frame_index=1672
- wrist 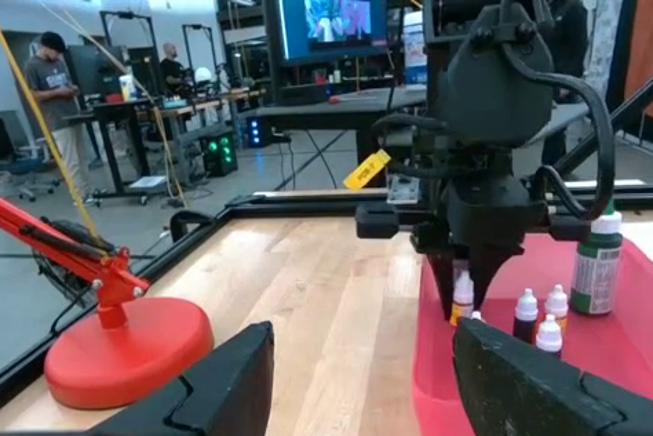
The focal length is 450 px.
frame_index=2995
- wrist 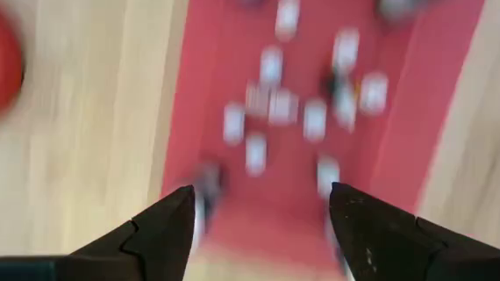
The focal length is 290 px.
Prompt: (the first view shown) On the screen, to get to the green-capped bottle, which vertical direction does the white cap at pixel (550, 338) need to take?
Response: up

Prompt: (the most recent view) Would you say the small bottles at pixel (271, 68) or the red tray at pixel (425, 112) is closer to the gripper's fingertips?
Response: the small bottles

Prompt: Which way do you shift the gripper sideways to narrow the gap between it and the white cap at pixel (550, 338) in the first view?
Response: right

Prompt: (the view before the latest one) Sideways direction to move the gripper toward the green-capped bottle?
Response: right

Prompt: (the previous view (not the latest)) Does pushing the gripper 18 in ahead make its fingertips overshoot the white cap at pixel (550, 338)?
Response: yes

